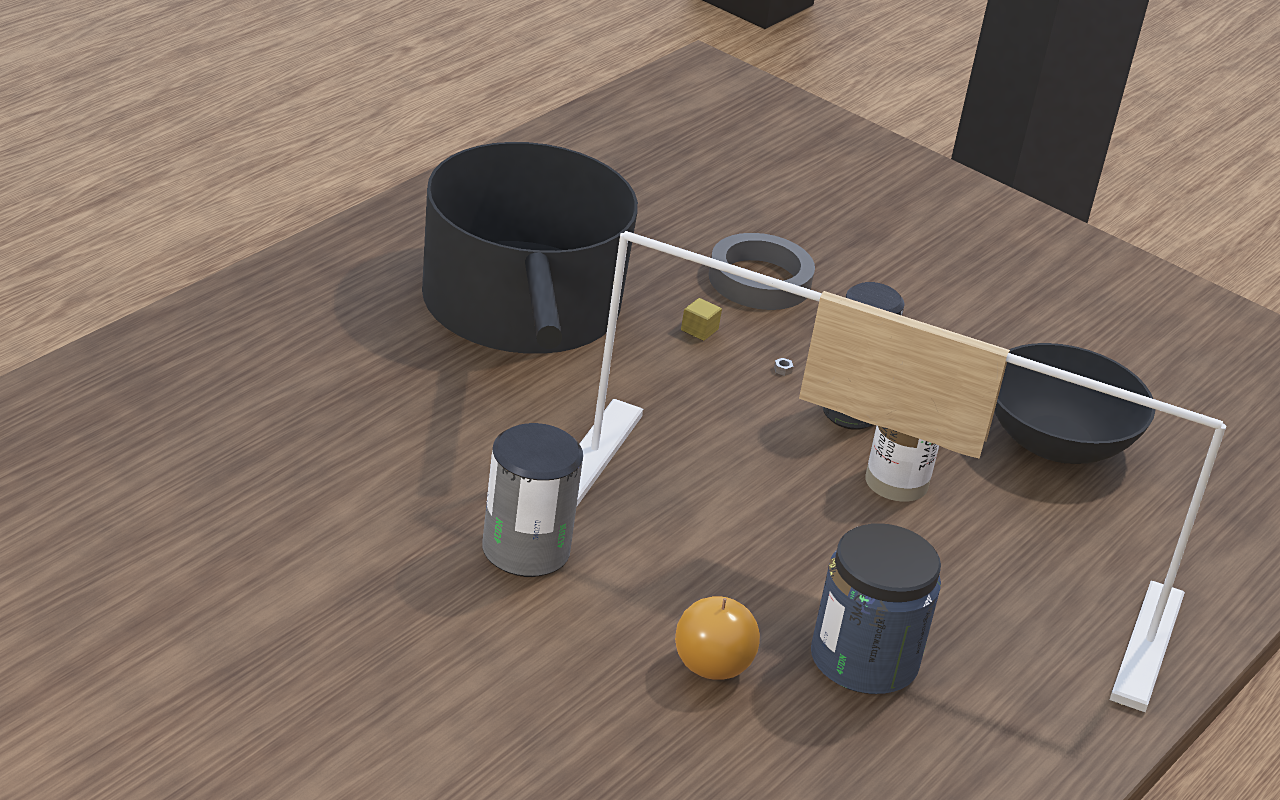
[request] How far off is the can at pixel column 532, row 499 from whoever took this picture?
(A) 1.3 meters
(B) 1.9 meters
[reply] B
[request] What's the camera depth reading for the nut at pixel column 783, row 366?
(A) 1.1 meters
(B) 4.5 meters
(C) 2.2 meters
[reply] C
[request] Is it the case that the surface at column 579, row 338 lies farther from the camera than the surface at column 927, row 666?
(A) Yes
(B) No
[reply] A
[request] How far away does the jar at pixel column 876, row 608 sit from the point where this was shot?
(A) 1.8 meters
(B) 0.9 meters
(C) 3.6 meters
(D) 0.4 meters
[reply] A
